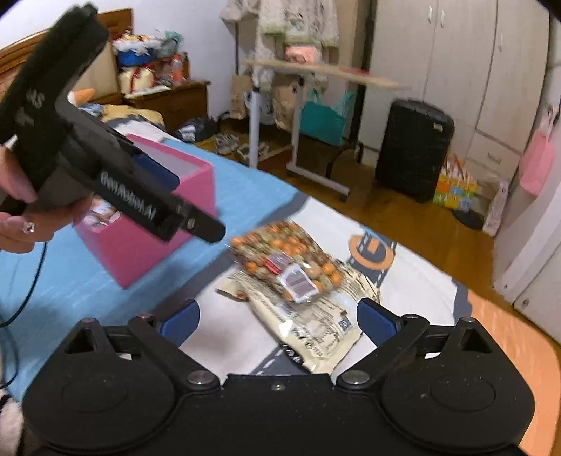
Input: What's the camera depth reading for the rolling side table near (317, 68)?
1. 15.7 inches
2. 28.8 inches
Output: 2
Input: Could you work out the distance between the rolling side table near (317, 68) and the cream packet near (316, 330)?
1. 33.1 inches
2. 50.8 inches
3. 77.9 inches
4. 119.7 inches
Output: 1
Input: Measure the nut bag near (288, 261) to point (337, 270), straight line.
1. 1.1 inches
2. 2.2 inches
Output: 2
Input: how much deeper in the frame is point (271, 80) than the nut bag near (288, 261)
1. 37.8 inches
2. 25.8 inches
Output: 1
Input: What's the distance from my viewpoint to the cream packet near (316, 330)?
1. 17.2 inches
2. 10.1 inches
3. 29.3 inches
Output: 2
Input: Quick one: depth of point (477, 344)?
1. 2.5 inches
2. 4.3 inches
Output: 1
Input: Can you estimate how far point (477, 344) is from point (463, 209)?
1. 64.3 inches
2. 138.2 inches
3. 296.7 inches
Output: 1
